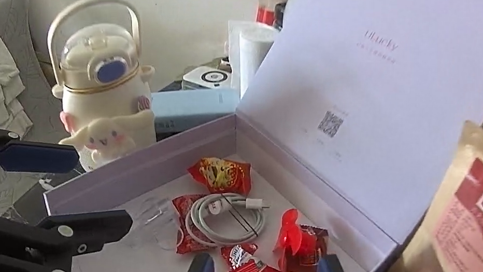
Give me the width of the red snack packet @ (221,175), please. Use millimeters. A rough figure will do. 34 millimetres
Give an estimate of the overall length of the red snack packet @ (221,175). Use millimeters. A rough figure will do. 64 millimetres
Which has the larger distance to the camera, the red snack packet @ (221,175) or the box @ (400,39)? The red snack packet
